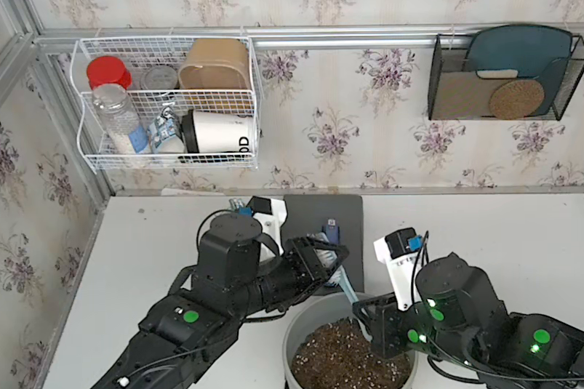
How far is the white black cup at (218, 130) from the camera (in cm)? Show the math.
Edges: (182, 130), (254, 130)
Real size ~ 12.3 cm
Size in pixels = 254 - 182 = 72 px
Focal length ~ 530 px
Distance = focal length * real size / size in pixels = 530 * 12.3 / 72 = 90.5 cm
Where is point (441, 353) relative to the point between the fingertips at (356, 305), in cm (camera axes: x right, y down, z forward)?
8.9, 3.6, -13.4
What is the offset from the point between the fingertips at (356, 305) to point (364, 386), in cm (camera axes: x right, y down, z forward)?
1.5, 13.8, 10.8
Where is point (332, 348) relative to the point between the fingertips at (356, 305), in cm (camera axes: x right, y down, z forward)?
-3.5, 8.9, 15.6
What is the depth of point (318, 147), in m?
1.188
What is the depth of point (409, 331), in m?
0.606
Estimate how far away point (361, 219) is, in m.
1.156
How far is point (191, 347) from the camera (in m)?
0.517
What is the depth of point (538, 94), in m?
0.982
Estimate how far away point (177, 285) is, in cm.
58.6
